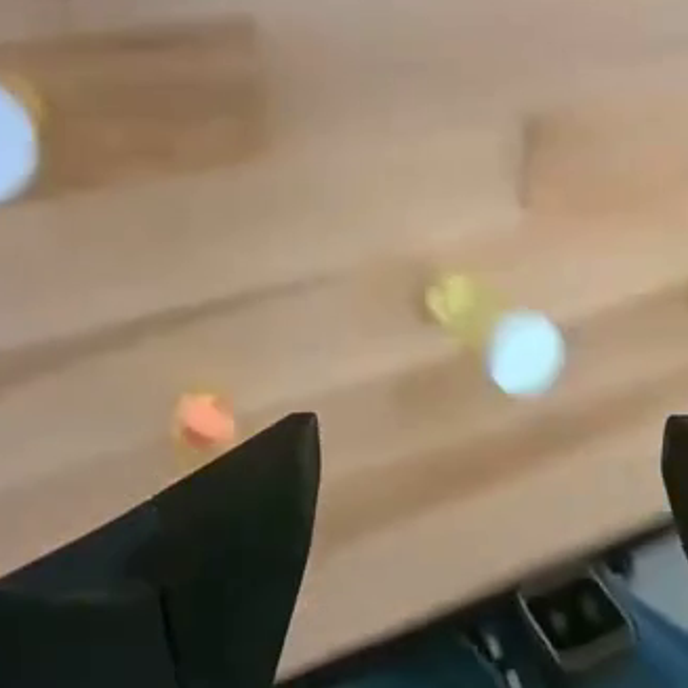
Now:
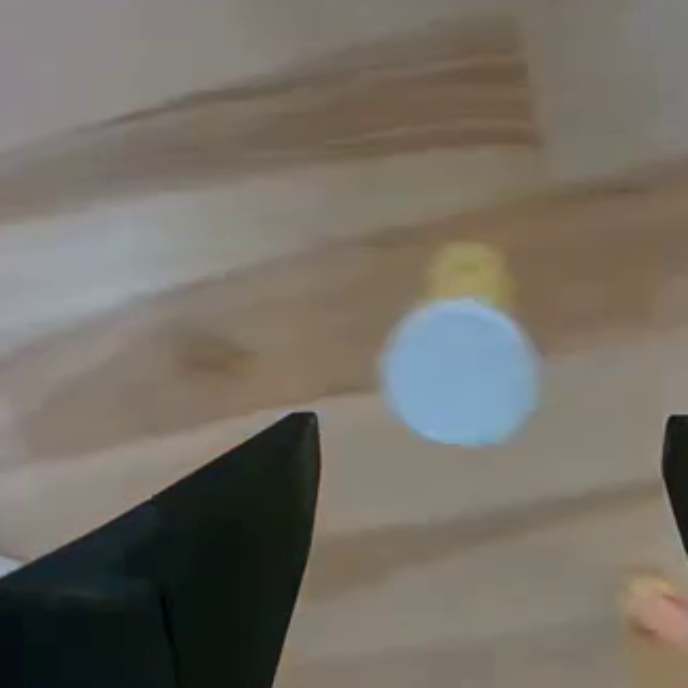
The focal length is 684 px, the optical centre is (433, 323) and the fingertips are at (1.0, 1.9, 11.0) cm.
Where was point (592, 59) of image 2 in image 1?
out of view
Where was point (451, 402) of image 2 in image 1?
out of view
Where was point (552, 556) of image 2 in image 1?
[107, 380]
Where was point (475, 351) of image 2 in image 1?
out of view
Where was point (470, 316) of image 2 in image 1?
out of view
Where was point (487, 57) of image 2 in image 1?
out of view
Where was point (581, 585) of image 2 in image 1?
[137, 409]
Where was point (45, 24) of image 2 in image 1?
out of view
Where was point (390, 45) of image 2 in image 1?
out of view
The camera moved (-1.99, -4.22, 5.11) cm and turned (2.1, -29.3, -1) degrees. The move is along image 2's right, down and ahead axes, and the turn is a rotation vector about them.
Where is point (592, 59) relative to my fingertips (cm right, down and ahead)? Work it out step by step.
Same point in image 1: out of view, so can't triangulate
Depth ~ 15.3 cm
Right of the camera = (x - centre x) * depth / focal length = (592 - 433) * 15.3 / 684 = 3.6 cm
Down from the camera = (y - centre y) * depth / focal length = (59 - 323) * 15.3 / 684 = -5.9 cm
From the fingertips = (right, down, depth) - fingertips = (3.6, -5.9, 15.3) - (1.0, 1.9, 11.0) = (2.6, -7.8, 4.3) cm
Between the fingers? no
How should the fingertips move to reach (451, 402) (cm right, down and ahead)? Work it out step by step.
Same point in image 1: out of view, so can't triangulate
Depth ~ 11.8 cm
Right of the camera = (x - centre x) * depth / focal length = (451 - 433) * 11.8 / 684 = 0.3 cm
Down from the camera = (y - centre y) * depth / focal length = (402 - 323) * 11.8 / 684 = 1.4 cm
From the fingertips = (right, down, depth) - fingertips = (0.3, 1.4, 11.8) - (1.0, 1.9, 11.0) = (-0.7, -0.5, 0.8) cm
Between the fingers? maybe
